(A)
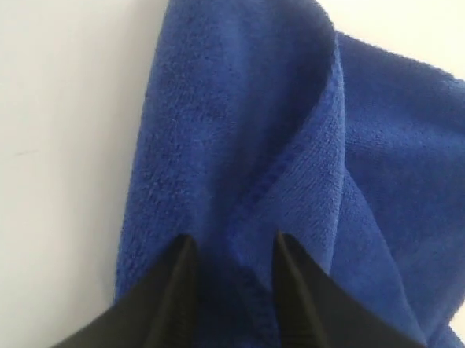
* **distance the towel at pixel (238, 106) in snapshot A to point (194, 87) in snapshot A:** 18 millimeters
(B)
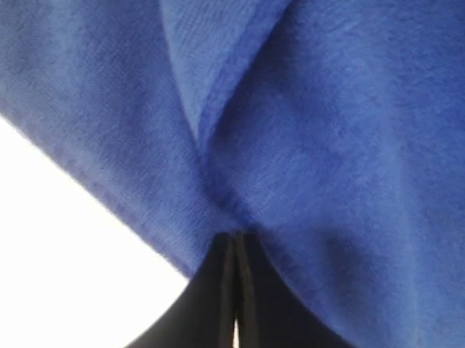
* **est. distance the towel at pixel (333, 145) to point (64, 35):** 74 millimeters
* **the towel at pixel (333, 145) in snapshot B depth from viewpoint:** 104 millimeters
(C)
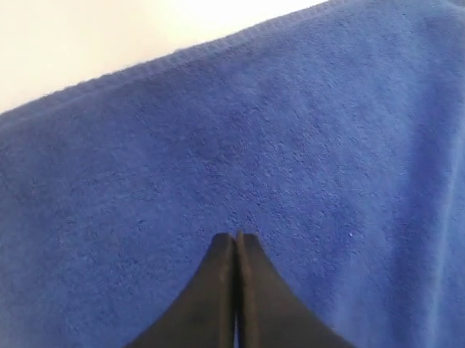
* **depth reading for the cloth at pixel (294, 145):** 193 millimeters
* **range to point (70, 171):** 160 millimeters
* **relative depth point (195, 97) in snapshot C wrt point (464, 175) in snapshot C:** -40 millimeters
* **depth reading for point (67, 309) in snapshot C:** 150 millimeters
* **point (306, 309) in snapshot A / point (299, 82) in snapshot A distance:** 81 millimeters
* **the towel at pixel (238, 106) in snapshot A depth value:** 129 millimeters
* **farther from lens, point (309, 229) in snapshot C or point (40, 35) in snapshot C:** point (309, 229) in snapshot C
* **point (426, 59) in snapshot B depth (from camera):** 94 millimeters
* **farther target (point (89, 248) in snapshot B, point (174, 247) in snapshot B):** point (89, 248) in snapshot B
